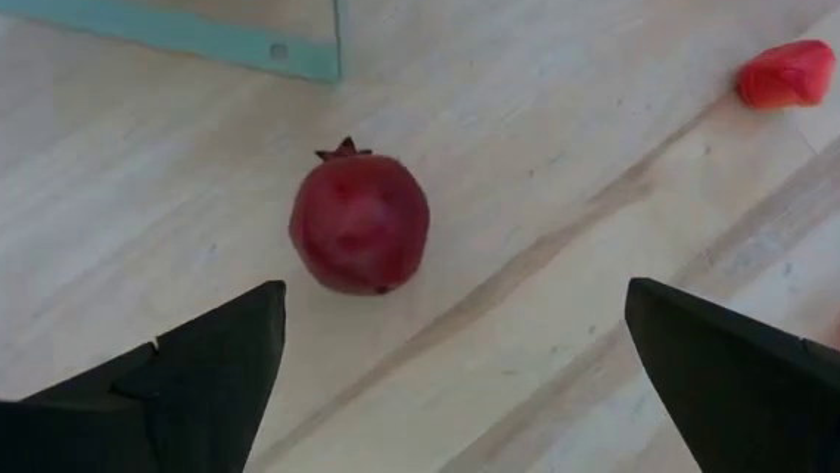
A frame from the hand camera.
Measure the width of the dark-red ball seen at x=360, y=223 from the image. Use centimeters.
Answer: Something like 4.6 cm.
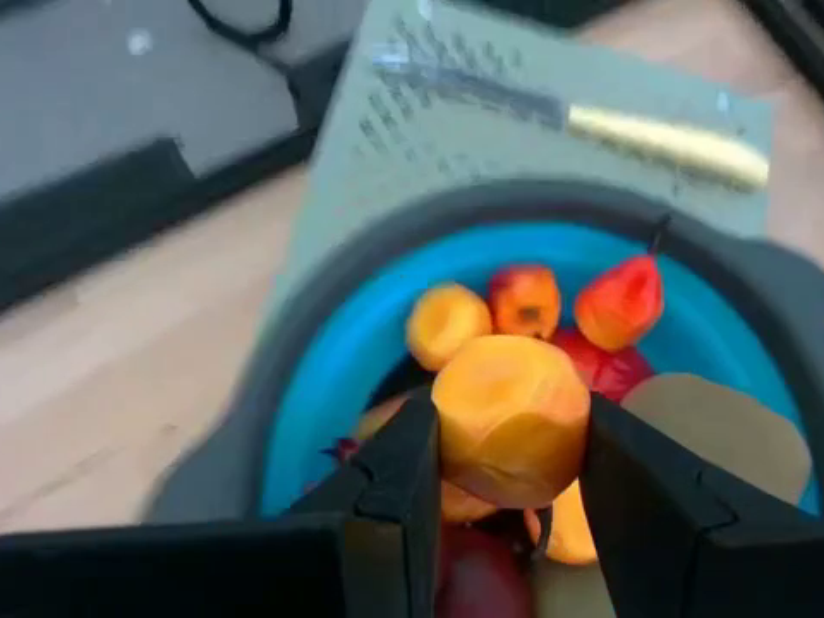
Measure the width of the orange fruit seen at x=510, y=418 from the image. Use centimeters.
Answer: Something like 2.5 cm.
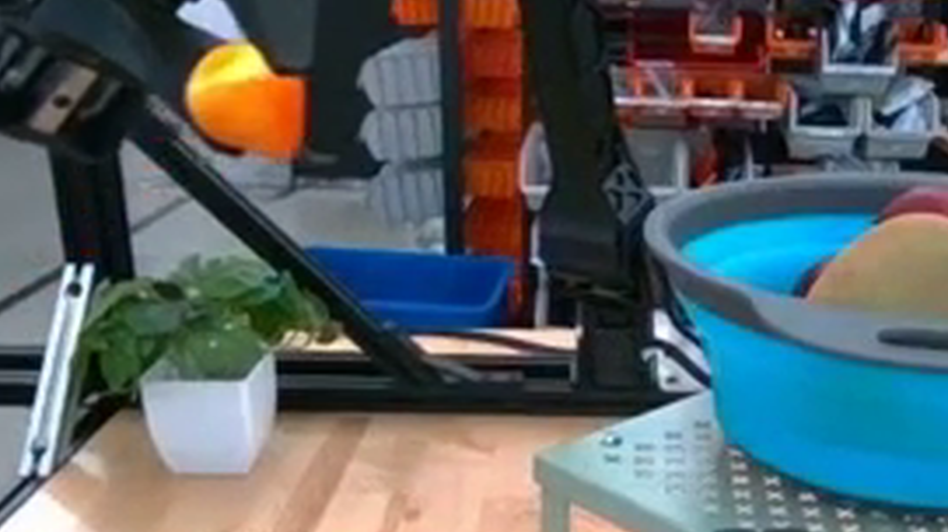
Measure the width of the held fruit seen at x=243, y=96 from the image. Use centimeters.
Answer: Something like 3.5 cm.
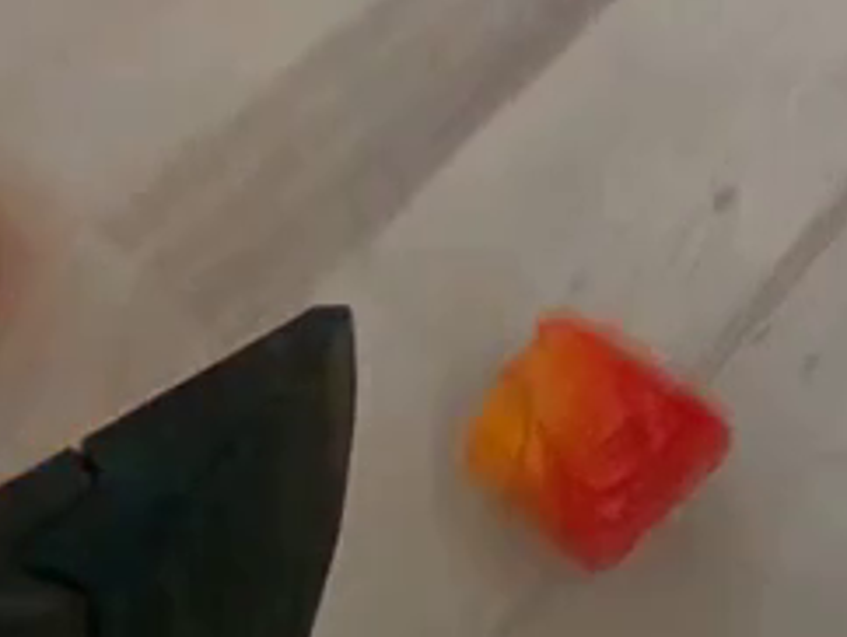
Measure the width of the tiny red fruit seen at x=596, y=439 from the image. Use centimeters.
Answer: Something like 2.5 cm.
